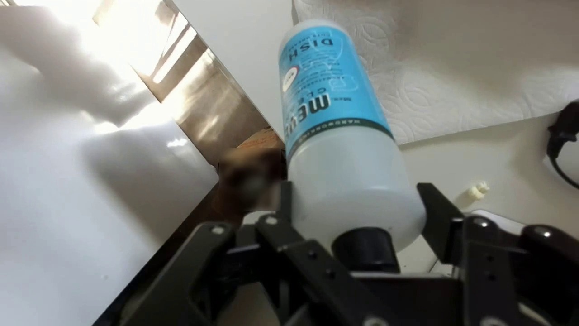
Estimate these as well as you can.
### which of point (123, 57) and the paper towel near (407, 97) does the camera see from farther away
Point (123, 57)

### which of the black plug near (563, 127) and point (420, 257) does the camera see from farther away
Point (420, 257)

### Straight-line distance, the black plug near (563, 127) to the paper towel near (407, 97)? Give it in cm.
Roughly 14 centimetres

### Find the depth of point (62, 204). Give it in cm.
Roughly 73 centimetres

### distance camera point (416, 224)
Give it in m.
Roughly 0.14 metres

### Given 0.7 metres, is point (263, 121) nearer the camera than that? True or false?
False

